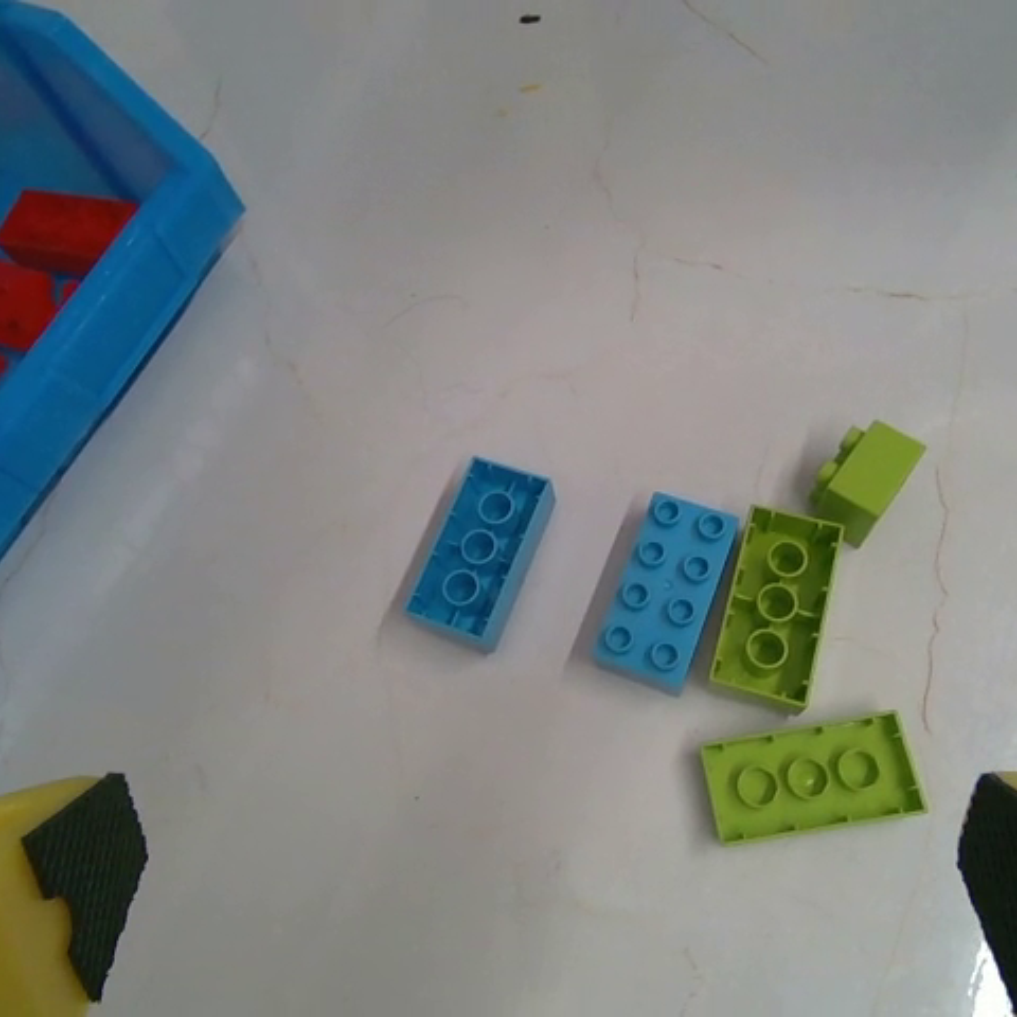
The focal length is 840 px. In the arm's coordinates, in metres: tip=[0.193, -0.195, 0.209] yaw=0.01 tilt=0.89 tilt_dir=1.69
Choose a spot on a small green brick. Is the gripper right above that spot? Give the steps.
Small green brick: pixel (857, 486)
Spot straight below the gripper: (633, 863)
Error right in the image: about 0.082 m
Error up in the image: about 0.113 m
Image right, in the arm's axes = (cos(yaw), sin(yaw)) = (cos(0.01), sin(0.01)) = (1.000, 0.010)
Image up, in the arm's axes = (-sin(yaw), cos(yaw)) = (-0.010, 1.000)
Move = error right * image right + error up * image up = 0.082 * (1.000, 0.010) + 0.113 * (-0.010, 1.000) = (0.081, 0.114) m
Target = tip + move = (0.193, -0.195) + (0.081, 0.114) = (0.274, -0.081) m
Distance to move = sqrt(0.081^2 + 0.114^2) = 0.140 m
Lined up (within 0.02 m)? 0.140 >= 0.02, so no
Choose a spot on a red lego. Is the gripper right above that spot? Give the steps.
Red lego: pixel (56, 234)
Spot straight below the gripper: (633, 863)
Error right in the image: about -0.244 m
Error up in the image: about 0.267 m
Image right, in the arm's axes = (cos(yaw), sin(yaw)) = (cos(0.01), sin(0.01)) = (1.000, 0.010)
Image up, in the arm's axes = (-sin(yaw), cos(yaw)) = (-0.010, 1.000)
Move = error right * image right + error up * image up = -0.244 * (1.000, 0.010) + 0.267 * (-0.010, 1.000) = (-0.247, 0.265) m
Target = tip + move = (0.193, -0.195) + (-0.247, 0.265) = (-0.054, 0.070) m
Distance to move = sqrt((-0.247)^2 + 0.265^2) = 0.362 m
Lined up (within 0.02 m)? 0.362 >= 0.02, so no
